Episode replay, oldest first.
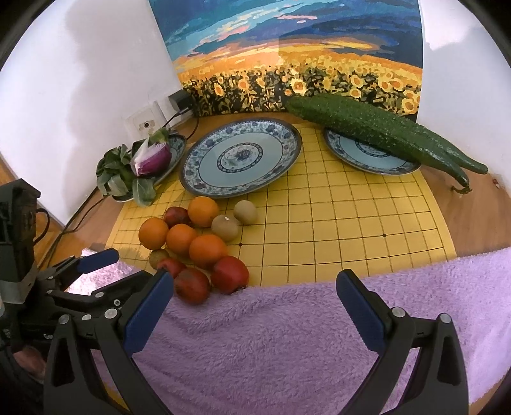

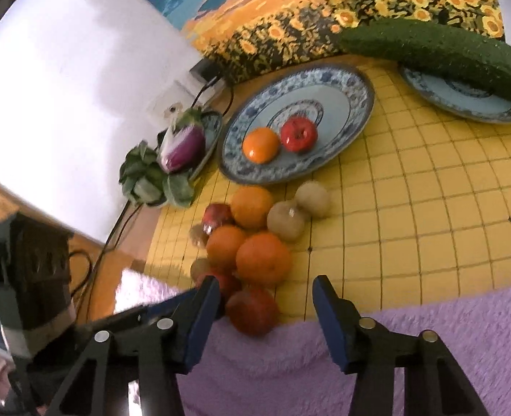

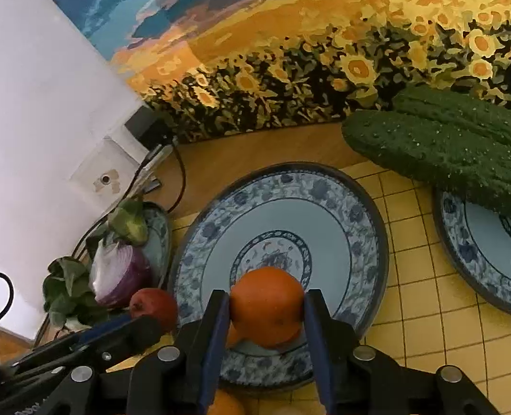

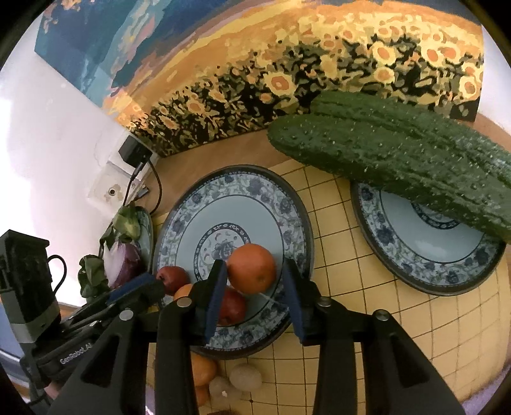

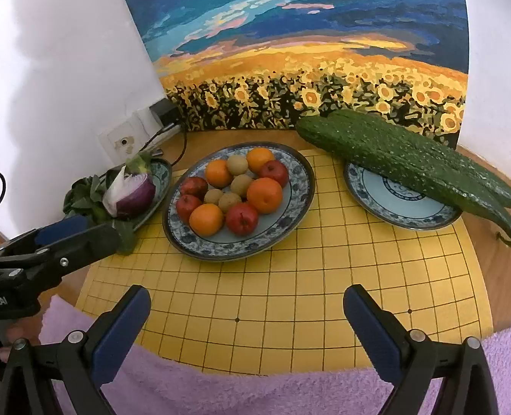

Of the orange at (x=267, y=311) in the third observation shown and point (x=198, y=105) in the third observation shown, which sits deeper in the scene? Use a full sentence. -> Of the orange at (x=267, y=311) in the third observation shown and point (x=198, y=105) in the third observation shown, the more distant from the viewpoint is point (x=198, y=105) in the third observation shown.
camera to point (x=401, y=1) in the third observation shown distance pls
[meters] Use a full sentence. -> In camera coordinates, point (x=401, y=1) in the third observation shown has a depth of 0.144 m.
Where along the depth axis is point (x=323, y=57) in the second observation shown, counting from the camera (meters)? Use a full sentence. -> From the lens, point (x=323, y=57) in the second observation shown is about 0.272 m away.
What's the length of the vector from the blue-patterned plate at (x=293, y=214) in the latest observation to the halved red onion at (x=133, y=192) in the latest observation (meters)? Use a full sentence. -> The actual distance between the blue-patterned plate at (x=293, y=214) in the latest observation and the halved red onion at (x=133, y=192) in the latest observation is close to 0.189 m.
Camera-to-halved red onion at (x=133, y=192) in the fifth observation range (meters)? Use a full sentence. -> The halved red onion at (x=133, y=192) in the fifth observation lies at roughly 0.256 m from the camera.
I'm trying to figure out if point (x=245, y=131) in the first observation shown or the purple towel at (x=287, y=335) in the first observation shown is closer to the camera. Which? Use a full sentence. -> Between point (x=245, y=131) in the first observation shown and the purple towel at (x=287, y=335) in the first observation shown, the one that comes first in depth is the purple towel at (x=287, y=335) in the first observation shown.
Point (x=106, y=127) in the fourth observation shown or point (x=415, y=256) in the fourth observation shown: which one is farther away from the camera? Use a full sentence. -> Checking point (x=106, y=127) in the fourth observation shown against point (x=415, y=256) in the fourth observation shown, the farther from the camera turns out to be point (x=106, y=127) in the fourth observation shown.
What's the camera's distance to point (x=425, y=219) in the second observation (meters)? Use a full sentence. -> The camera depth at point (x=425, y=219) in the second observation is 0.106 m.
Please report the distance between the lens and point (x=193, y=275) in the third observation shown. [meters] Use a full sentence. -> From the lens, point (x=193, y=275) in the third observation shown is about 0.244 m away.
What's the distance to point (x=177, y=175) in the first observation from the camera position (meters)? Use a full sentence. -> From the lens, point (x=177, y=175) in the first observation is about 0.297 m away.
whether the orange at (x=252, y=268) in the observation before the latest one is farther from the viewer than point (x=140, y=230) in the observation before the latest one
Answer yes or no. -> No.
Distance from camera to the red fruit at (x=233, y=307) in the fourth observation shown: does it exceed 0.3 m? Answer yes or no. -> No.
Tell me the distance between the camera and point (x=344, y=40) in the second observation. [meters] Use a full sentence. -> Point (x=344, y=40) in the second observation has a depth from the camera of 0.172 m.
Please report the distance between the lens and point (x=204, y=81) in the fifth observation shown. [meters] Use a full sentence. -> The estimated depth of point (x=204, y=81) in the fifth observation shown from the camera is 0.348 m.
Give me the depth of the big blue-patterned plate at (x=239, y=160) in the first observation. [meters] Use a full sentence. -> The image puts the big blue-patterned plate at (x=239, y=160) in the first observation at a depth of 0.269 m.
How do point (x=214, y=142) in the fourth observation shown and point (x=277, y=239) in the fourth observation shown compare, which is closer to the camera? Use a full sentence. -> Between point (x=214, y=142) in the fourth observation shown and point (x=277, y=239) in the fourth observation shown, the one that comes first in depth is point (x=277, y=239) in the fourth observation shown.
